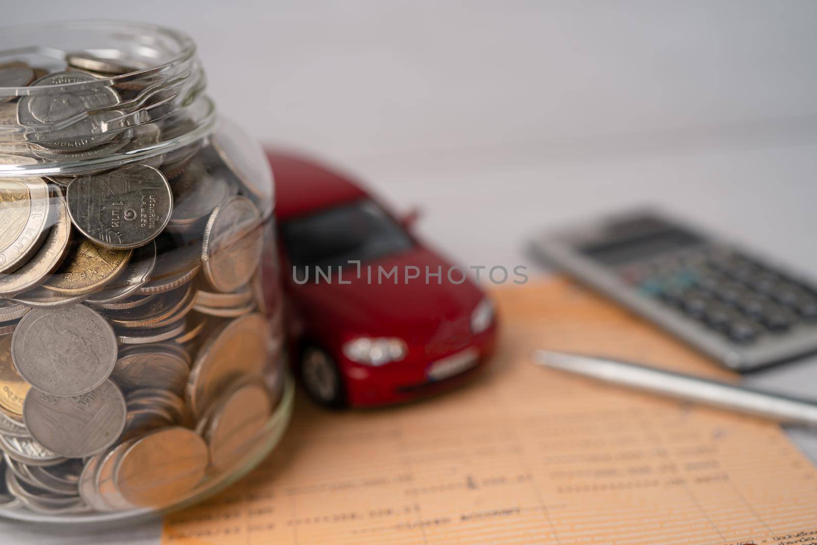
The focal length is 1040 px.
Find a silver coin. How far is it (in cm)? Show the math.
Position in the image: (64, 351)
Edges: (11, 347), (116, 352)
Apparent size = √((116 - 11)² + (352 - 347)²) = 105 px
True size ≈ 2.2 cm
Distance = focal length · true size / apparent size = 1040 · 2.2 / 105 = 21.8 cm
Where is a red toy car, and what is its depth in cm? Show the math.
Position in the image: (365, 306)
Edges: (267, 153), (439, 389)
Apparent size = √((439 - 267)² + (389 - 153)²) = 292 px
True size ≈ 7.8 cm
Distance = focal length · true size / apparent size = 1040 · 7.8 / 292 = 27.8 cm
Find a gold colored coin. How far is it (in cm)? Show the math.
Position in the image: (227, 359)
Edges: (189, 403), (264, 318)
Apparent size = √((264 - 189)² + (403 - 318)²) = 113 px
True size ≈ 2.5 cm
Distance = focal length · true size / apparent size = 1040 · 2.5 / 113 = 23.0 cm
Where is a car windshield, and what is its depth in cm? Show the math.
Position in the image: (343, 235)
Edges: (284, 240), (404, 230)
Apparent size = √((404 - 284)² + (240 - 230)²) = 120 px
True size ≈ 3.4 cm
Distance = focal length · true size / apparent size = 1040 · 3.4 / 120 = 29.5 cm
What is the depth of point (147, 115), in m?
0.223
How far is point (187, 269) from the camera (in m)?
0.223
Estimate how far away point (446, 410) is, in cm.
27.8
